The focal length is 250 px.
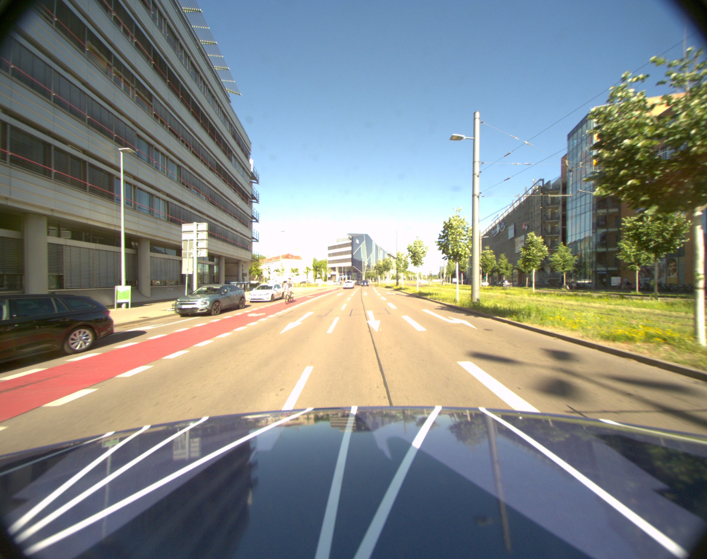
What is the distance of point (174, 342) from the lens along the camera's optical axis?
7276 mm

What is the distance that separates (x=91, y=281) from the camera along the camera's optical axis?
43.6 feet

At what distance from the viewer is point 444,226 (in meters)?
16.0

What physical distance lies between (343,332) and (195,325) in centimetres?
644

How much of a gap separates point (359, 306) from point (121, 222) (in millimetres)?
13987

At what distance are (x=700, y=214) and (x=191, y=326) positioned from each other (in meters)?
14.4

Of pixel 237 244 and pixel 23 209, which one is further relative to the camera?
pixel 237 244

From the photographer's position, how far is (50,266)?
11427 mm

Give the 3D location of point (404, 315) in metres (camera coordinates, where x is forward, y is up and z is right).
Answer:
(11.31, -1.53, 2.25)

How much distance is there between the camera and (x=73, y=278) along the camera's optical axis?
12402mm

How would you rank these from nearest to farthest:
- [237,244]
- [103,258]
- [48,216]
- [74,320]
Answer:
[74,320]
[48,216]
[103,258]
[237,244]

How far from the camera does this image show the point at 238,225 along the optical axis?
31.3m

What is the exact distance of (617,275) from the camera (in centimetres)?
4294

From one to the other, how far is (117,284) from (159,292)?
10.8ft

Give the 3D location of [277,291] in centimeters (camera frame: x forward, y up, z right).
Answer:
(2038, -78, -634)

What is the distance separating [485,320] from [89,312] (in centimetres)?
1205

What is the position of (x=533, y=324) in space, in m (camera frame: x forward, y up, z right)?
(7.53, -1.28, 5.40)

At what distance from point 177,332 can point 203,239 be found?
8.90m

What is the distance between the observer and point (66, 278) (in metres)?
12.1

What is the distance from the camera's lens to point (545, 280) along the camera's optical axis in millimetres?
54191

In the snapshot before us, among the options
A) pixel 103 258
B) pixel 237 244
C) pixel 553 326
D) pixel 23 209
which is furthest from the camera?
pixel 237 244

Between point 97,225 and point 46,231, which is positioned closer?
point 46,231

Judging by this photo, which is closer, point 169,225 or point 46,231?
point 46,231
